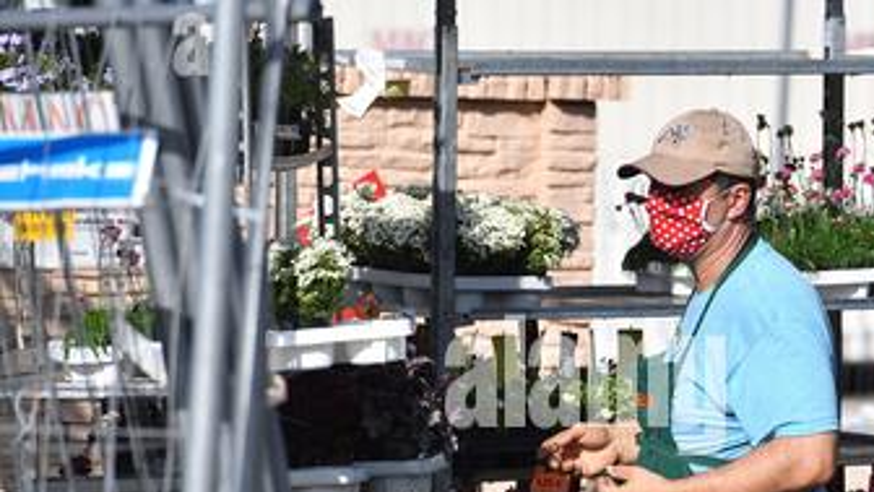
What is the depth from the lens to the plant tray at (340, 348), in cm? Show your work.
Edges: (267, 348), (411, 335)
Actual span across the line of sight: about 29.8 cm
Span in the image = sqrt((411 - 267)^2 + (348 - 335)^2) = 145 px
Focal length: about 4540 px
Depth = focal length * actual span / span in the image = 4540 * 29.8 / 145 = 933.0 cm
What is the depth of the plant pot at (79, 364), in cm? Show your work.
Edges: (50, 359), (119, 368)
Actual span across the line of sight: about 13.2 cm
Span in the image = sqrt((119 - 50)^2 + (368 - 359)^2) = 70 px
Depth = focal length * actual span / span in the image = 4540 * 13.2 / 70 = 856.1 cm
